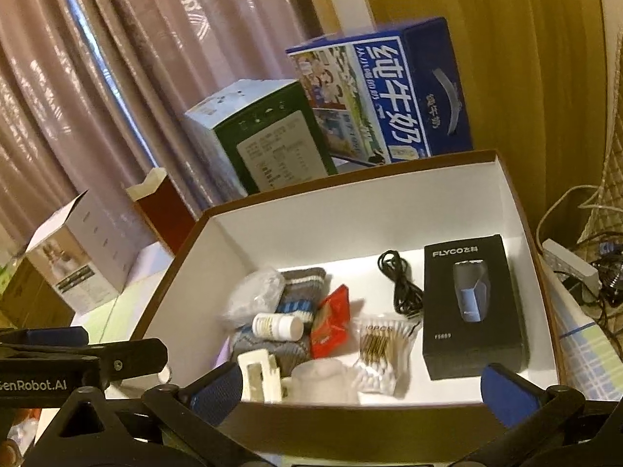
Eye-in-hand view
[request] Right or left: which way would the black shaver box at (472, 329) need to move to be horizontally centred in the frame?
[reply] left
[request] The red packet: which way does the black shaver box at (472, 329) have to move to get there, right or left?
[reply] left
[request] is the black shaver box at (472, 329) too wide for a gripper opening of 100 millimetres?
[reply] no
